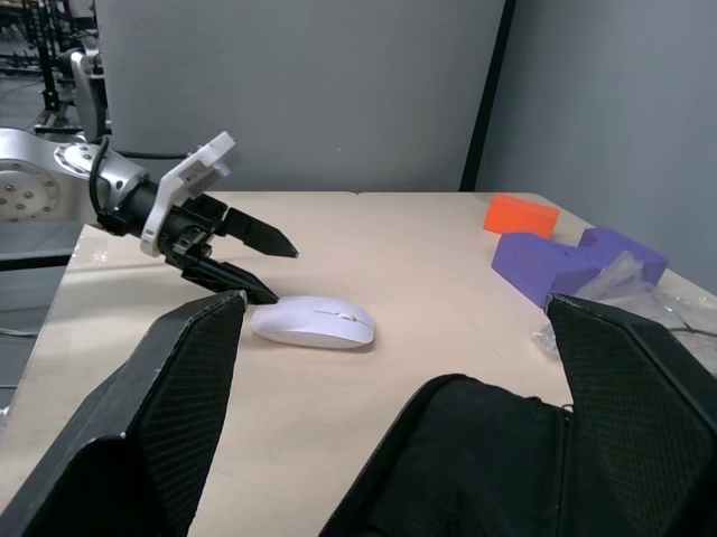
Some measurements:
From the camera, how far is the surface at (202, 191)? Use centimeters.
approx. 34.7 centimeters
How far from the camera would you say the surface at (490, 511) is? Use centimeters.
approx. 23.4 centimeters
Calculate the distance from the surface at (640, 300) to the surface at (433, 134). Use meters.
approx. 0.483 meters
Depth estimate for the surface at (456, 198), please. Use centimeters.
approx. 82.5 centimeters
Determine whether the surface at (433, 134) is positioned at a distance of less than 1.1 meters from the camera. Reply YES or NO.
YES
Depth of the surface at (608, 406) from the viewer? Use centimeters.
approx. 7.8 centimeters
